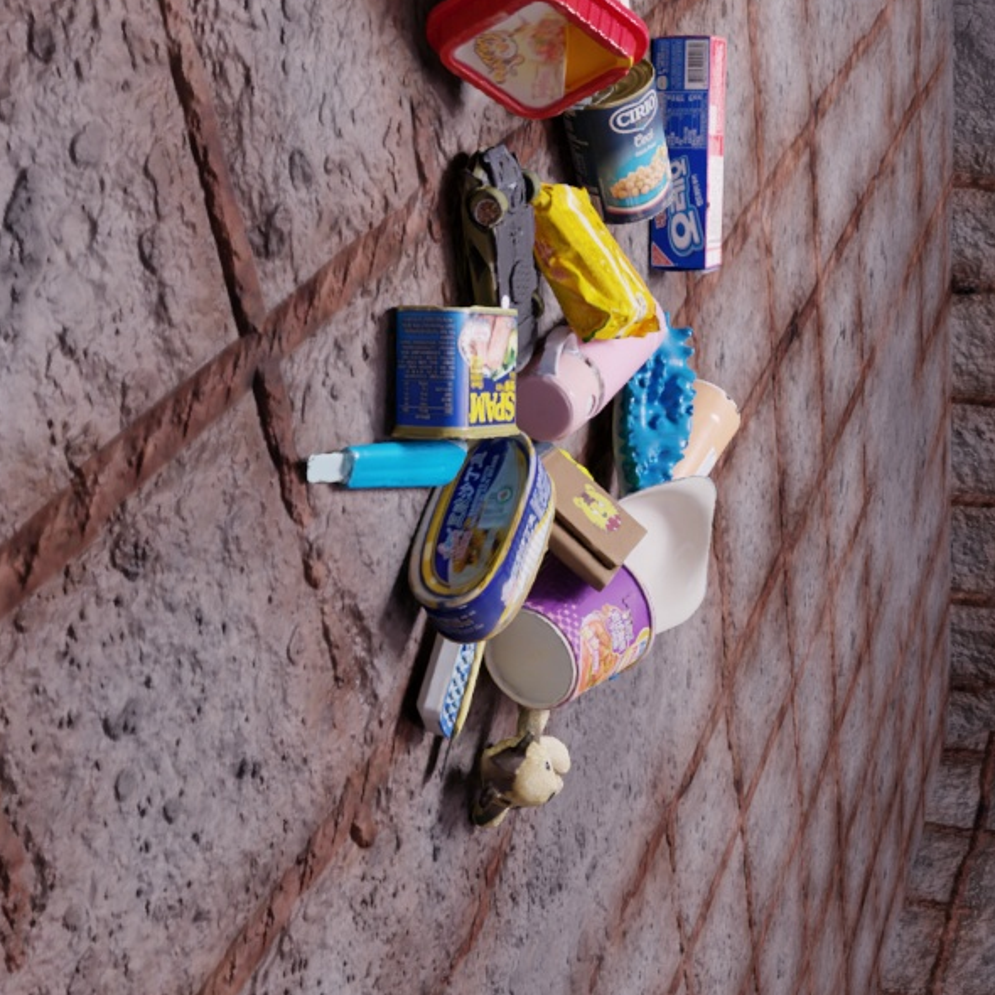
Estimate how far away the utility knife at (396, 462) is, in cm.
95.9
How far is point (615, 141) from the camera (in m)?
1.165
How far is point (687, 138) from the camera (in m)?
1.371
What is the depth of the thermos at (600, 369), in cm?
119.2
